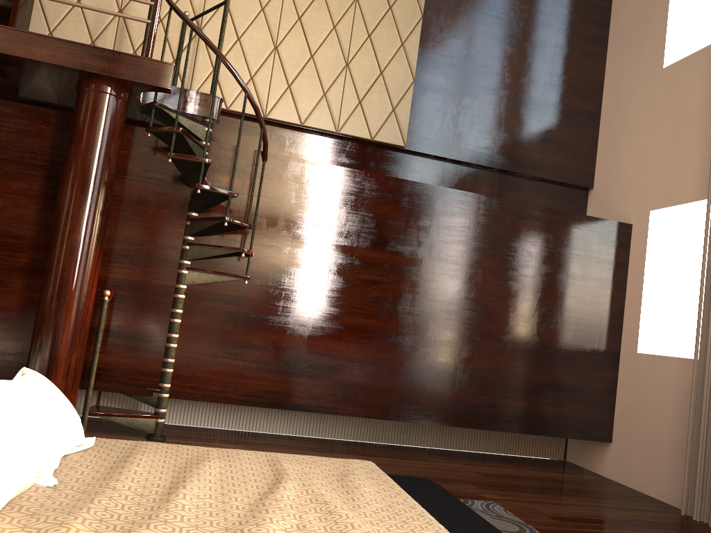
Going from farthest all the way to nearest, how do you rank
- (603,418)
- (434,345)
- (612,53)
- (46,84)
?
(612,53) > (603,418) > (434,345) > (46,84)

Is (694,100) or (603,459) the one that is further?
(603,459)

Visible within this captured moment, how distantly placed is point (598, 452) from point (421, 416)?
1650 mm

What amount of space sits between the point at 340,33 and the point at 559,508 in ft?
12.9

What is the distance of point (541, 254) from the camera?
16.0 feet

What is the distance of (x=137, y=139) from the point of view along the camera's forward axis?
4175 mm

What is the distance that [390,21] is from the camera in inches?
208

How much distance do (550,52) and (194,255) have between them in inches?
149

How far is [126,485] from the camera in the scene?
5.72 feet

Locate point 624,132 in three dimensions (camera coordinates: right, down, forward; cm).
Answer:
(235, -117, 538)

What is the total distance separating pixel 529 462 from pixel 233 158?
341 centimetres

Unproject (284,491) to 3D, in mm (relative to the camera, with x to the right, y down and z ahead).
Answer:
(-216, 685, 1873)

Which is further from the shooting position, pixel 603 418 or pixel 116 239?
pixel 603 418

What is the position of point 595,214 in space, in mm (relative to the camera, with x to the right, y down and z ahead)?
(2185, -478, 5609)

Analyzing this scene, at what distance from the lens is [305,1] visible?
5.10 metres

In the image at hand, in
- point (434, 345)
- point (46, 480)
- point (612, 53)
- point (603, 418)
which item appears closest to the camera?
point (46, 480)

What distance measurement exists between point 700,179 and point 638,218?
0.66m

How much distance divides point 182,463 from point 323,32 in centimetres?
401

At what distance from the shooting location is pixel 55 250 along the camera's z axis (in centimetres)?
368

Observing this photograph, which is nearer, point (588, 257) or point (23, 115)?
point (23, 115)

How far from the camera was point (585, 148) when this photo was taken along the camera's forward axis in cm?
571

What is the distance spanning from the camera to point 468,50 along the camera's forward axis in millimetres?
5473

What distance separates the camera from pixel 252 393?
426 centimetres
